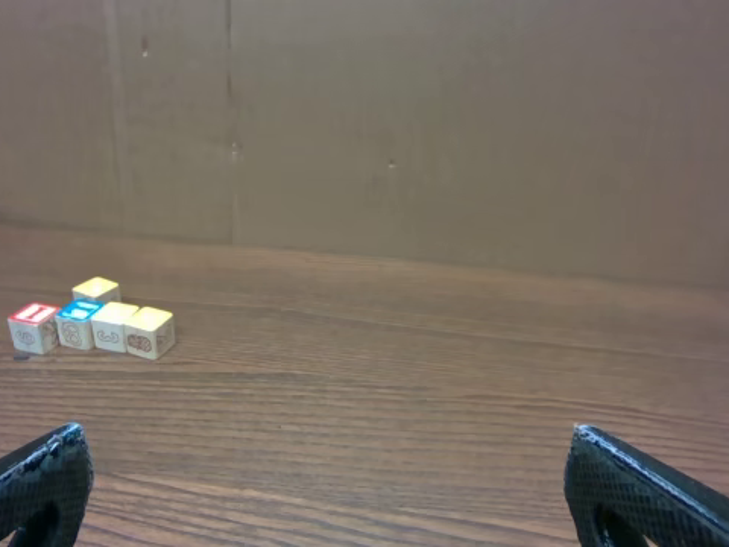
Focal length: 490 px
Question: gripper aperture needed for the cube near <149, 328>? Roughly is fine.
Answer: 0.04 meters

